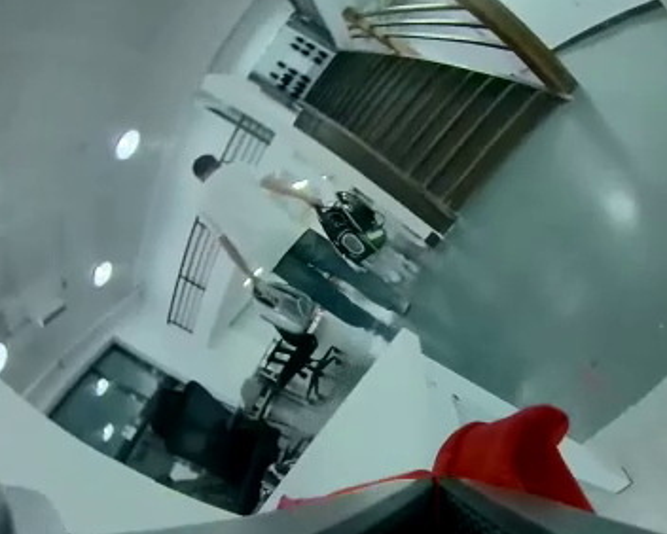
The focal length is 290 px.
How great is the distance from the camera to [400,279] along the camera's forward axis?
7.875ft

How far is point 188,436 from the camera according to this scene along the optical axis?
1613 millimetres

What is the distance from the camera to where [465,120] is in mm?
2164

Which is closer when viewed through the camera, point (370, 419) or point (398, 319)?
point (370, 419)

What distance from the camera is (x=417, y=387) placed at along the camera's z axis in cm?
25.6

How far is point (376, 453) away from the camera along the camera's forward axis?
247 millimetres

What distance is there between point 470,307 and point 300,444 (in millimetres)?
1793

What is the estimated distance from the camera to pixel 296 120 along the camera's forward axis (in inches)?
78.67

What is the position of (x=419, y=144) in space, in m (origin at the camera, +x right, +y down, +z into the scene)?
(0.709, -1.132, 2.522)

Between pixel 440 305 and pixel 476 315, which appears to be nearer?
pixel 476 315

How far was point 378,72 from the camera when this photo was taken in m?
3.687

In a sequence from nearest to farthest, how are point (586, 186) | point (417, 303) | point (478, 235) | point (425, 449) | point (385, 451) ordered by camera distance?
point (425, 449) < point (385, 451) < point (586, 186) < point (478, 235) < point (417, 303)

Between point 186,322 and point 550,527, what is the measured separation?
7606 millimetres

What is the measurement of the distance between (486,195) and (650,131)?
3.743 ft

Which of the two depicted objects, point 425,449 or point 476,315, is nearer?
point 425,449

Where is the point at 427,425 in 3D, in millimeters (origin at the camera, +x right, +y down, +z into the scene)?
(74, 135, 212)

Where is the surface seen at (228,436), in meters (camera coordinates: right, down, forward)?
(-0.689, 0.952, 1.581)

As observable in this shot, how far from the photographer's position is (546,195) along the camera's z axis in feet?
3.776

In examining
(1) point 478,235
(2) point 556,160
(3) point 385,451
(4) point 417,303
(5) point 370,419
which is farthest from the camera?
(4) point 417,303

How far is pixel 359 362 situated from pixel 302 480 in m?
2.110

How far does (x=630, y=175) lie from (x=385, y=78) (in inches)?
135.51

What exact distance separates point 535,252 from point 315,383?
93.44 inches

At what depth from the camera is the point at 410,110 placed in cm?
281.6
